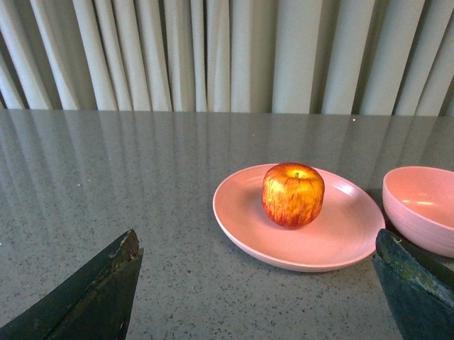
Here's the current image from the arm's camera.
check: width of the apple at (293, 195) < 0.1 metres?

Yep.

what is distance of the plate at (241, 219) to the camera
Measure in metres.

0.336 metres.

